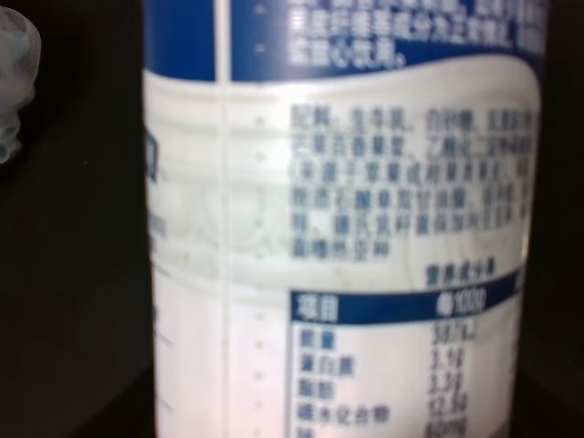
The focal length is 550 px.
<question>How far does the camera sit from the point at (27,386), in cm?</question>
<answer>32.9 cm</answer>
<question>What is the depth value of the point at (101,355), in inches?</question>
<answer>13.0 in</answer>
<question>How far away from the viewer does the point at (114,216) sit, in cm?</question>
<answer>35.2 cm</answer>
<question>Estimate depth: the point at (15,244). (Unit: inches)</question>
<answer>13.9 in</answer>
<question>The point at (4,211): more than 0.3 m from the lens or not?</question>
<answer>yes</answer>
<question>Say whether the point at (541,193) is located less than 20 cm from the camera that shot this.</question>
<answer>no</answer>
